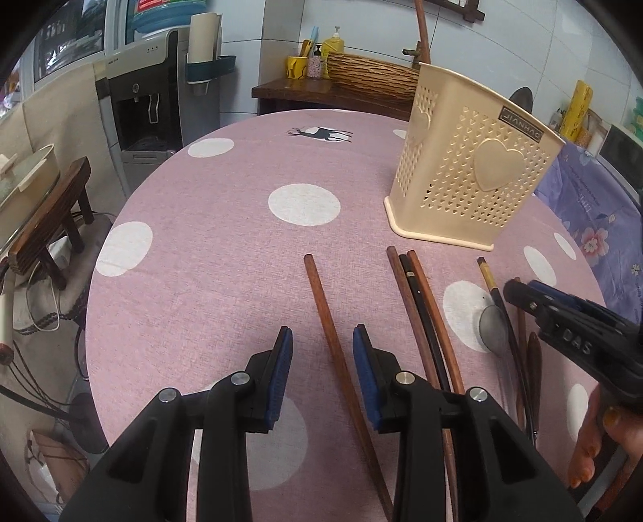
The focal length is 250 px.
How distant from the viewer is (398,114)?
61.8 cm

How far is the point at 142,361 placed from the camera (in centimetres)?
12.2

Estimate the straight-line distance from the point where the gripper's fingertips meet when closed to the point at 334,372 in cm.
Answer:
3.1

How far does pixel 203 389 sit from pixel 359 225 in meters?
0.19

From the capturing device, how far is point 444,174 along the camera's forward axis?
0.17 m

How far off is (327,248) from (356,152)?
206mm

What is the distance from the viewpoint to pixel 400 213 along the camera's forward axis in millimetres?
218

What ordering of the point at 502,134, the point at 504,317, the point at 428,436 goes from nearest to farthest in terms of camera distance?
the point at 428,436 < the point at 502,134 < the point at 504,317

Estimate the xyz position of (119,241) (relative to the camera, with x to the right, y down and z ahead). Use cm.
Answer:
(-19.8, -2.7, 17.9)

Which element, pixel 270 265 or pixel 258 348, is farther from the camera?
pixel 270 265

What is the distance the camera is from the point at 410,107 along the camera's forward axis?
65.2cm

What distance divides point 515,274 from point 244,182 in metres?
0.33

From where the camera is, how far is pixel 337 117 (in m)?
0.44

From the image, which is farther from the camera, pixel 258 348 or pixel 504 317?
pixel 504 317

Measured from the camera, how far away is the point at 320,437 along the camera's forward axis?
11.5 cm

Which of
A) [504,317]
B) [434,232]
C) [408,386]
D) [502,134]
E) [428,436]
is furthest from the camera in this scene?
[434,232]

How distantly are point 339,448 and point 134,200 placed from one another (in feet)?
1.02

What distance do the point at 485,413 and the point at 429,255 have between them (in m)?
0.18

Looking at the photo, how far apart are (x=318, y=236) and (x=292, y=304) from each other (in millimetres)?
71

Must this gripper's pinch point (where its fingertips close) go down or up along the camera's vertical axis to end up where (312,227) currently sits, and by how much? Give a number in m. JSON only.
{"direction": "up", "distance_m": 0.072}

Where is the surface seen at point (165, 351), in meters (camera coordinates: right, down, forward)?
(-0.102, 0.054, 0.131)

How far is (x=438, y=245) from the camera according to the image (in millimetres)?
227

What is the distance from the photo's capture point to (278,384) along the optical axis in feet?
0.26

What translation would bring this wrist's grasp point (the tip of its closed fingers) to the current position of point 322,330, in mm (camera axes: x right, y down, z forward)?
(1, 5, 27)

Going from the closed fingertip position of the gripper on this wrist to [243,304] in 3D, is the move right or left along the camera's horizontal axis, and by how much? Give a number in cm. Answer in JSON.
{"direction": "left", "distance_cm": 5.3}

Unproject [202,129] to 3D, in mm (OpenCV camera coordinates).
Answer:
(-434, -506, 713)

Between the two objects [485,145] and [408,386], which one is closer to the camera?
[408,386]
